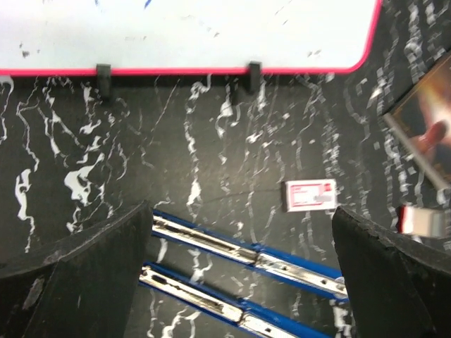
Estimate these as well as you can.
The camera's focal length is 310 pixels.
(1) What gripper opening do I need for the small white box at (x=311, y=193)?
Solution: 1.5 inches.
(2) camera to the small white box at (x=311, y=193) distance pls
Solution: 15.3 inches.
